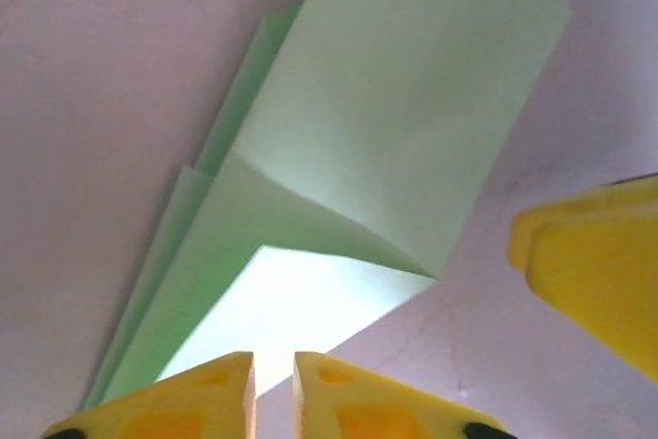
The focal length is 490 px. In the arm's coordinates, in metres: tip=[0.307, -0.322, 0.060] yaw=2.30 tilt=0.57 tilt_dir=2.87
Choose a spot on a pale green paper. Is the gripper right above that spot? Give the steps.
Pale green paper: at (427, 30)
Spot straight below the gripper: (199, 306)
Offset right in the image: about 0.074 m
Offset up in the image: about 0.074 m
Image right, in the arm's axes = (cos(yaw), sin(yaw)) = (cos(2.30), sin(2.30)) = (-0.666, 0.746)
Image up, in the arm's axes = (-sin(yaw), cos(yaw)) = (-0.746, -0.666)
Move = offset right * image right + offset up * image up = 0.074 * (-0.666, 0.746) + 0.074 * (-0.746, -0.666) = (-0.104, 0.006) m
New position = tip + move = (0.307, -0.322) + (-0.104, 0.006) = (0.203, -0.316) m
Length of the move = sqrt((-0.104)^2 + 0.006^2) = 0.104 m
Lined up (within 0.02 m)? 0.104 >= 0.02, so no
